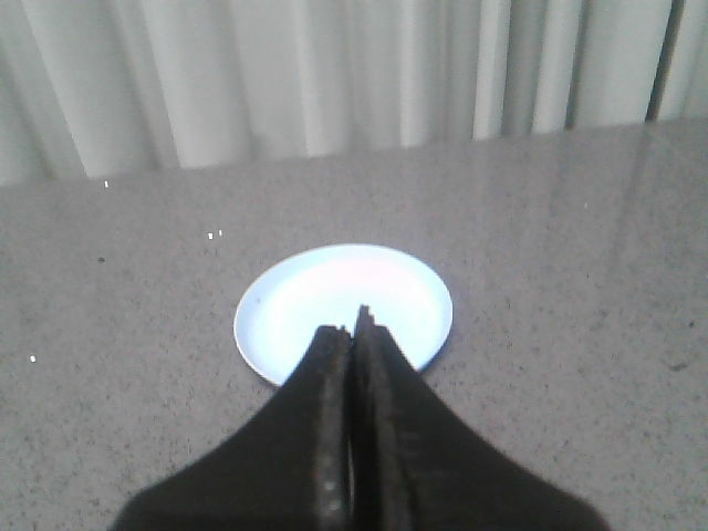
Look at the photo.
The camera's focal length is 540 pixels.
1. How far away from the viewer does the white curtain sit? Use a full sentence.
The distance between the lens and the white curtain is 0.693 m.
